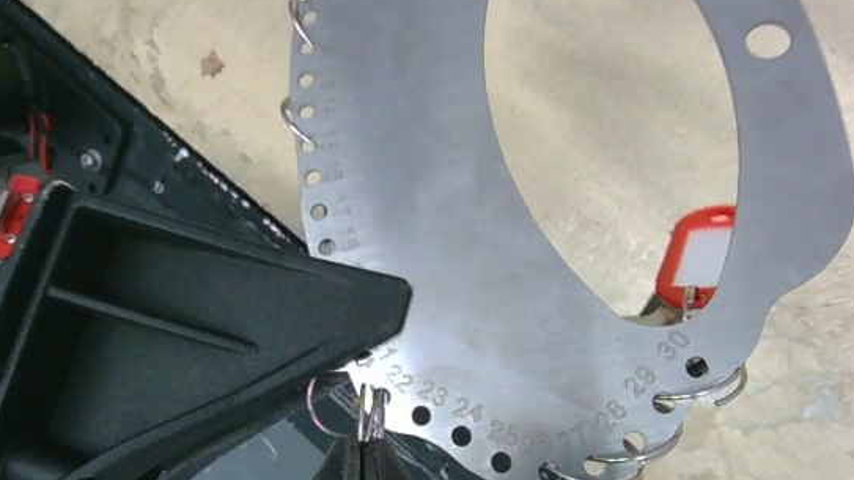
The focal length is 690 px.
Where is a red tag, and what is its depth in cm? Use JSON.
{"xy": [694, 263], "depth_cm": 14.3}
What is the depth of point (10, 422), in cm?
14.7
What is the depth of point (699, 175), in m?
0.29
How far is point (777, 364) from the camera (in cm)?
30.2
